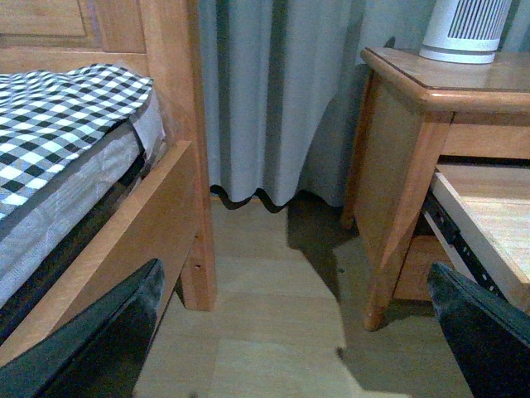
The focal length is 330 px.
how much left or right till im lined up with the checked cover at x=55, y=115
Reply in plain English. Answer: Best guess: 0.199 meters left.
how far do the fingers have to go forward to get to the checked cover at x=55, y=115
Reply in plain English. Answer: About 0.222 meters.
